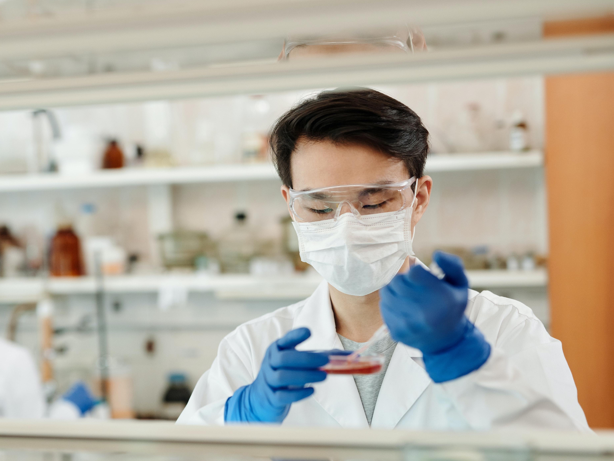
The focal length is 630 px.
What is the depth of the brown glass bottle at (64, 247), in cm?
295.7
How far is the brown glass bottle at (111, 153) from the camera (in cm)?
291.4
